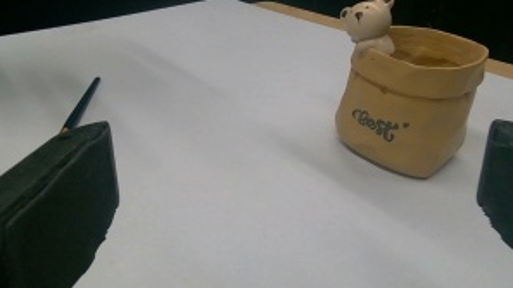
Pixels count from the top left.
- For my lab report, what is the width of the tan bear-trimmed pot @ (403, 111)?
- 74mm
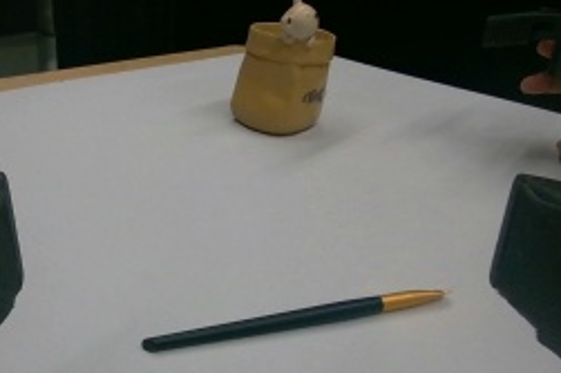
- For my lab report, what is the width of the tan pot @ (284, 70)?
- 75mm
